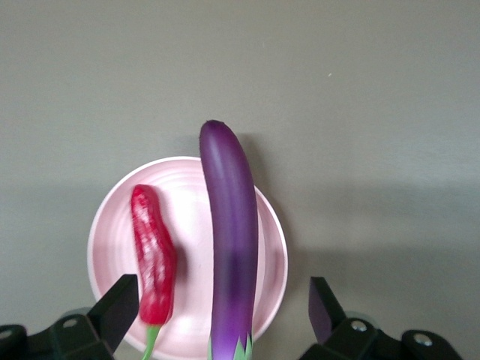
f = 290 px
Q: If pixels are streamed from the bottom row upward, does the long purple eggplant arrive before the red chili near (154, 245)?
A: no
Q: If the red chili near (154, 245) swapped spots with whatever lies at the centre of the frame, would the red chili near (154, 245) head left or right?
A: right
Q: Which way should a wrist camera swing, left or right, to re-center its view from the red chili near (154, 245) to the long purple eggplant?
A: right
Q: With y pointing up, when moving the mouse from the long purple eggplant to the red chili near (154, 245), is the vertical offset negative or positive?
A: negative
